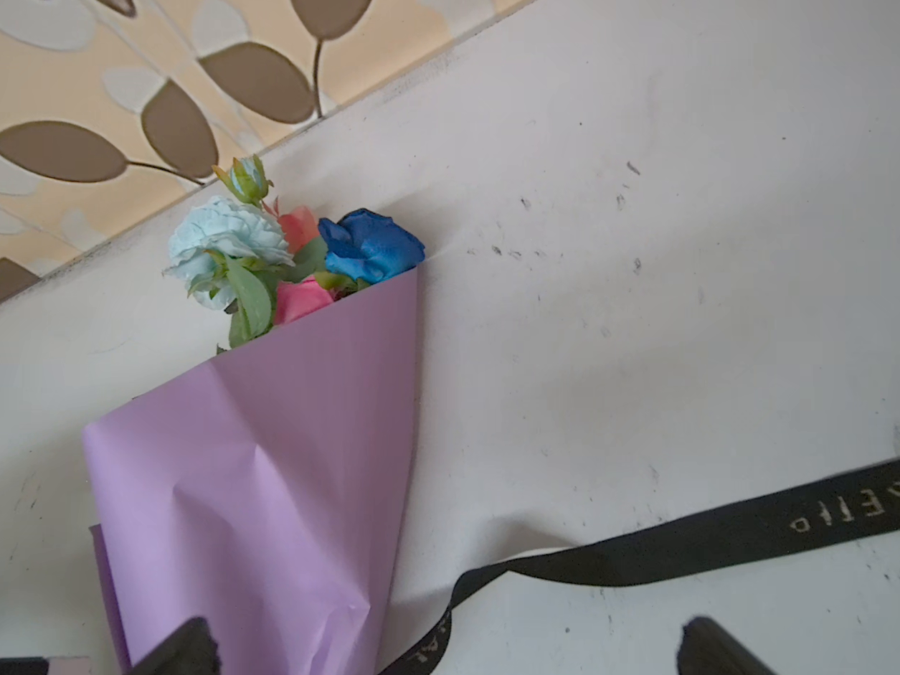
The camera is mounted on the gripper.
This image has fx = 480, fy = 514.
> Cutting the print down the middle and keeping only the right piece, would you still have most of the bouquet?
No.
> Sharing only one half of the picture, left or right, which half would mostly show the bouquet?
Left.
